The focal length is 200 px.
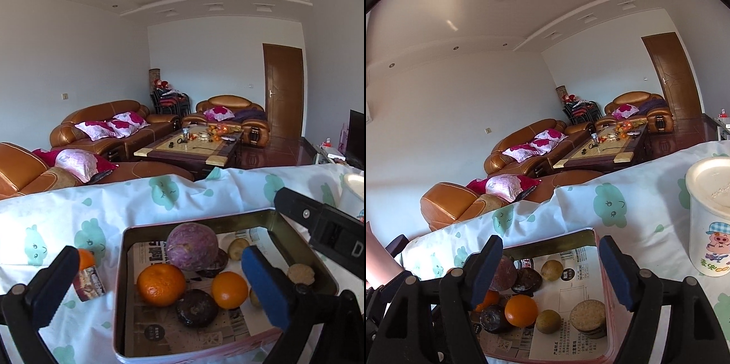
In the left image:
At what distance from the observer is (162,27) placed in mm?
3559

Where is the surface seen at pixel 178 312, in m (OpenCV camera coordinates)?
(0.000, 0.113, 0.144)

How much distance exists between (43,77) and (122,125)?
53.62 inches

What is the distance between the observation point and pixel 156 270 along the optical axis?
17.0 cm

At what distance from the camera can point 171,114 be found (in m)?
3.705

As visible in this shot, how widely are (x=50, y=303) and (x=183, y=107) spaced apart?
4297 mm

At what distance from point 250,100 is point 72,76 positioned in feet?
11.319

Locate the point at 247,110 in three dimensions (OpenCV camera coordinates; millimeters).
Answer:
(1244, -1332, 3353)

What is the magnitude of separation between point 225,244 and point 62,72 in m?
3.020

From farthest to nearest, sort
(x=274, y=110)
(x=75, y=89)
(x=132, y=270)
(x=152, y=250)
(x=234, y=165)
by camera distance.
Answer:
(x=274, y=110)
(x=75, y=89)
(x=234, y=165)
(x=152, y=250)
(x=132, y=270)

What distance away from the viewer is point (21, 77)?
4.945ft

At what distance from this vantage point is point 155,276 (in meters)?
0.164

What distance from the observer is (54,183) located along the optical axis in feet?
2.855

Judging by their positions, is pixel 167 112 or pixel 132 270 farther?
pixel 167 112

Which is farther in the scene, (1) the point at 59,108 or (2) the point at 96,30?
(2) the point at 96,30

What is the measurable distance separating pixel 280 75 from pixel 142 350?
4605 millimetres

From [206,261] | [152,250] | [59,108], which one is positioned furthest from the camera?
[59,108]

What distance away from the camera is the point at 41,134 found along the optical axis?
1999 mm

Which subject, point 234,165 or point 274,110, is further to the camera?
point 274,110

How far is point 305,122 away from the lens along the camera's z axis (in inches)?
140.00

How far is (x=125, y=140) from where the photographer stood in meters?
2.299

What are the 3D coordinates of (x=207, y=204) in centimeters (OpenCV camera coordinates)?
(3.5, 2.9, 25.5)

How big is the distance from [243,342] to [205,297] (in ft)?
0.206
